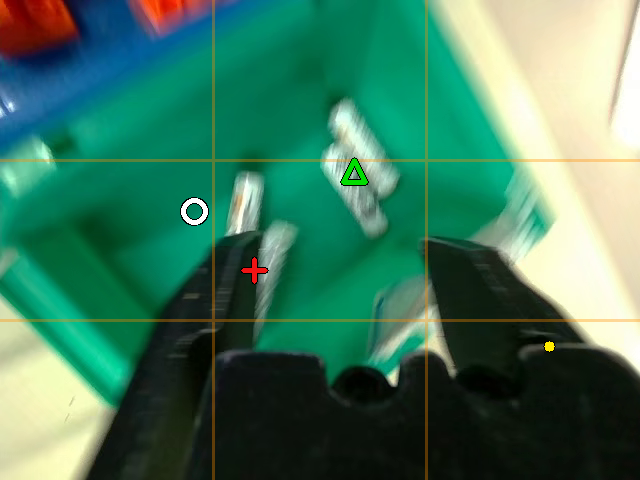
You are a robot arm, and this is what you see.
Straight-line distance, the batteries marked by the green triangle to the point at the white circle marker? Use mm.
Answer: My estimate is 87 mm.
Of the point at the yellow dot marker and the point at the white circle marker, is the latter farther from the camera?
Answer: Yes
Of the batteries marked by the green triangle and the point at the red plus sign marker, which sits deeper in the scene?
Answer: That's the batteries marked by the green triangle.
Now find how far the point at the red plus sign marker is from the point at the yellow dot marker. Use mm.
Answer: Around 62 mm.
